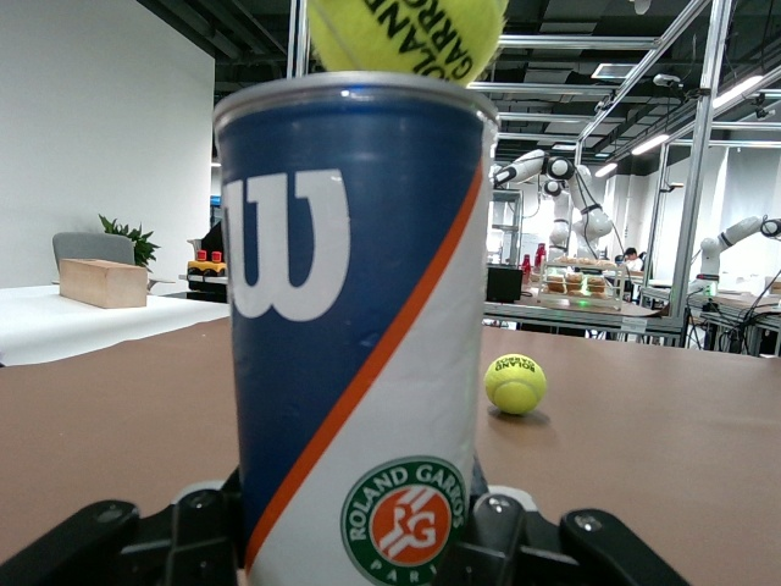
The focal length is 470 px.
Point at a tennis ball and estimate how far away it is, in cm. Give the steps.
Location: (446, 39)
Edges: (313, 42), (497, 42)
Span in the image = 497 - 313 = 184 px
Real span ≈ 4.2 cm
Depth = focal length × real span / span in the image = 470 × 4.2 / 184 = 10.7 cm
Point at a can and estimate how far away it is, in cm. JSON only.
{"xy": [356, 189], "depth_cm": 8.7}
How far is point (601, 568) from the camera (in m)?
0.093
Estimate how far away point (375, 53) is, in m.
0.101
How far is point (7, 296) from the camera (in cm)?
109.4
